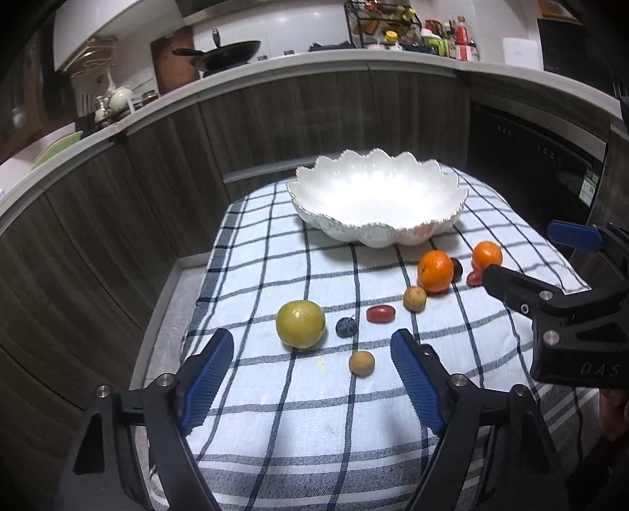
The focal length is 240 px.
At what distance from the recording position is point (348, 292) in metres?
0.274

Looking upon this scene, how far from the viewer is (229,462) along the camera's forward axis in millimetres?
140

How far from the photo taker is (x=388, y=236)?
0.262 meters

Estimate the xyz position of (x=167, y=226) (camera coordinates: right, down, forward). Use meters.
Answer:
(-0.640, -0.184, 0.929)

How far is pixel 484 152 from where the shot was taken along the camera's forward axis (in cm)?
63.5

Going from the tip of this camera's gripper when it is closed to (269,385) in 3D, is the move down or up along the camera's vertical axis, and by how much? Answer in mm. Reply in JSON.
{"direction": "down", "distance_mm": 73}

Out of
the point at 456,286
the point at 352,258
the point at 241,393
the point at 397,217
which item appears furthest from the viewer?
the point at 397,217

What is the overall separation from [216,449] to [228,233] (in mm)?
328

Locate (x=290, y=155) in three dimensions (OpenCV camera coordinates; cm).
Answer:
(-7.3, -39.4, 78.8)

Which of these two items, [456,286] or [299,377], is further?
[456,286]

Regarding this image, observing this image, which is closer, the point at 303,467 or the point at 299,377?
the point at 303,467

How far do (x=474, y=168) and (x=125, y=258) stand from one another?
4.452 feet

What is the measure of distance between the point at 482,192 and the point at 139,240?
1.105m

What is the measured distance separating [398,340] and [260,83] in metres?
0.820

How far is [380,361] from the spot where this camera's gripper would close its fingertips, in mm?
110

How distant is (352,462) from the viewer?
0.138 metres

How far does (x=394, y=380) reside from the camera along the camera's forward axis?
0.613ft

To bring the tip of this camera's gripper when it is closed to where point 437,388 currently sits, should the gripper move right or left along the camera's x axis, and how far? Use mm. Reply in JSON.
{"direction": "right", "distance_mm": 44}

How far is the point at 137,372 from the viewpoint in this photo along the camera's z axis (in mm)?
647

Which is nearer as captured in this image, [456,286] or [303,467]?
[303,467]

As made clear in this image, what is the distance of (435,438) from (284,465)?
0.391 feet

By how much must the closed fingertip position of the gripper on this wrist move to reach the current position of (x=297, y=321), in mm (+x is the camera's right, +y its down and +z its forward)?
(-12, 12, 76)

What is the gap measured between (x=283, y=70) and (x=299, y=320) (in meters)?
0.766

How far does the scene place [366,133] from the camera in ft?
2.424

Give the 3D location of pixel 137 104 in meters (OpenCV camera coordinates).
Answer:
(-0.943, -0.885, 0.824)

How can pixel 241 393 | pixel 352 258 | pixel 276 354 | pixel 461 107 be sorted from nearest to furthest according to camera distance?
pixel 241 393
pixel 276 354
pixel 352 258
pixel 461 107

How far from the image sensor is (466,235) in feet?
1.024
